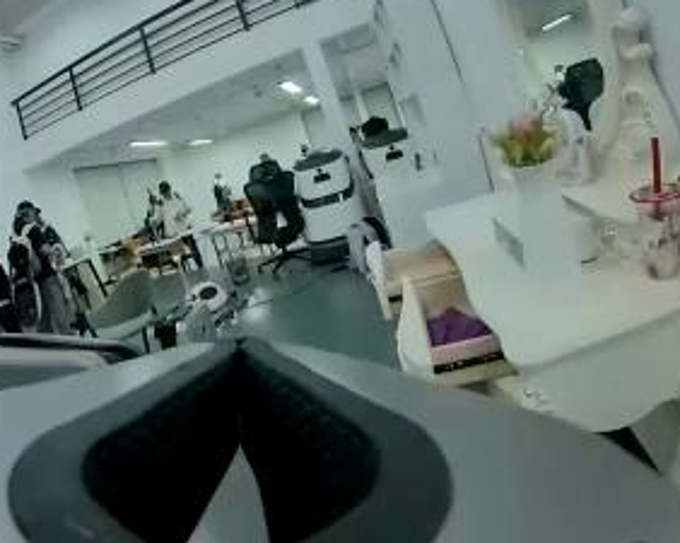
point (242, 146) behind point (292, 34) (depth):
202 cm
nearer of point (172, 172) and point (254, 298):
Point (254, 298)
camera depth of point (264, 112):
543 cm
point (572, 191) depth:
82 cm
